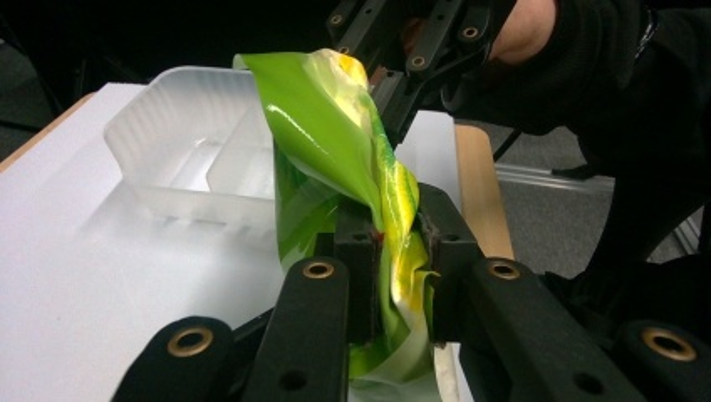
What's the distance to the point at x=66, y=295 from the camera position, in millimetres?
297 mm
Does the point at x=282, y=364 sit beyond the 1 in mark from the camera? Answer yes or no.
yes
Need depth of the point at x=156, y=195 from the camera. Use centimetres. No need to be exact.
32 cm
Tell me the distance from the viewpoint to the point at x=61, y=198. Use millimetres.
372 mm
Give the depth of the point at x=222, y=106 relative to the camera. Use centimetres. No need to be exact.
41 cm
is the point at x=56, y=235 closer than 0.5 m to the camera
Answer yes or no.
yes
